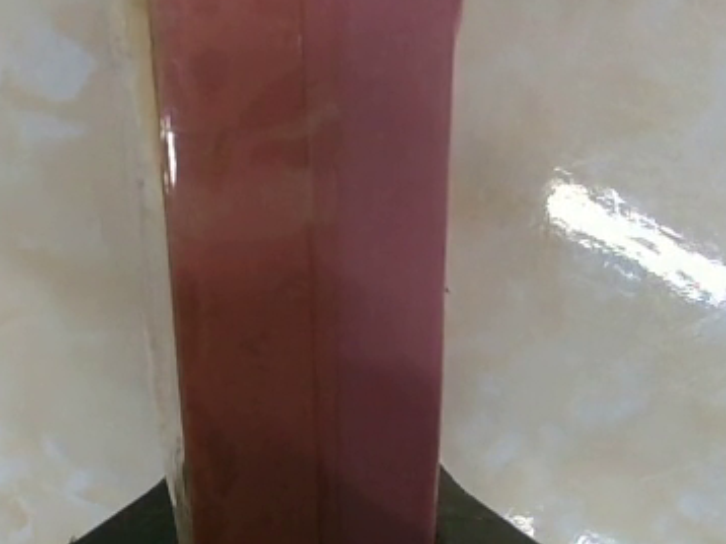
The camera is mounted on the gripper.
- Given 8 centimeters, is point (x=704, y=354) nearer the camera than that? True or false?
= false
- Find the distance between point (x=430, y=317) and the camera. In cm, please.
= 7.1
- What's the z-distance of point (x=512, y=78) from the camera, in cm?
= 14.4
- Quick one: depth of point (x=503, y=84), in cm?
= 14.4
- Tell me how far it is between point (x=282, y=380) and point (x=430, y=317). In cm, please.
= 1.4
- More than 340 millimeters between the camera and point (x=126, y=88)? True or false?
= false
